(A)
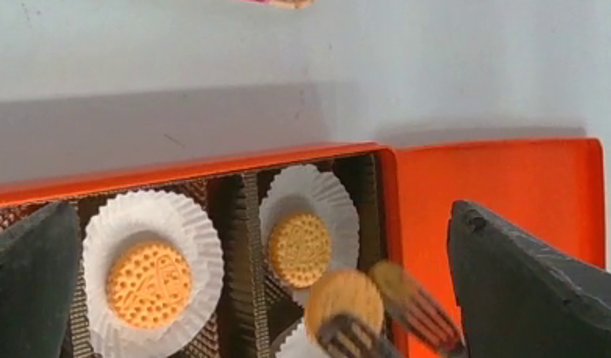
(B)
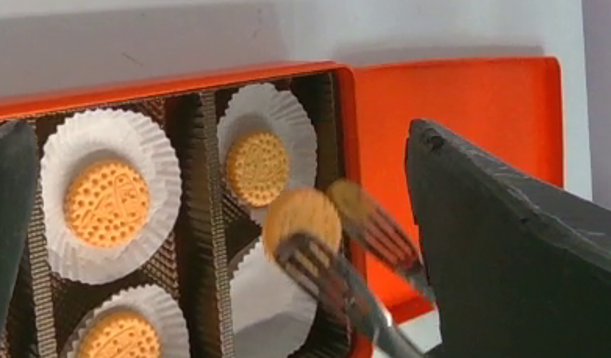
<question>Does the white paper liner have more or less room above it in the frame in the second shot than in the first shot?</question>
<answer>less</answer>
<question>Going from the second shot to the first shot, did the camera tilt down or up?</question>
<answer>up</answer>
